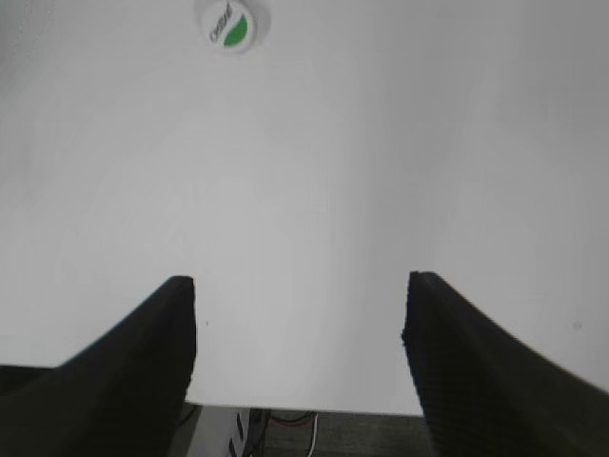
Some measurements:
In which lateral direction, left or right, does the cap at (231, 23) sit relative to the gripper?
Answer:
The answer is left.
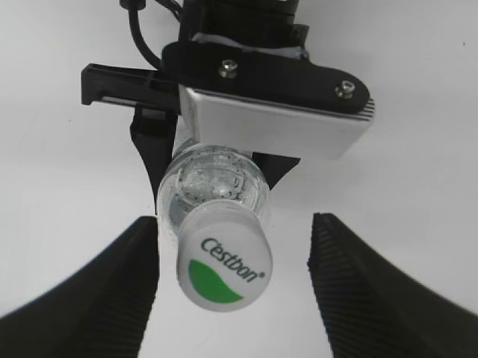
In which lateral direction, left or right, does the bottle at (212, 183) sit relative to the gripper?
Answer:
The answer is left.
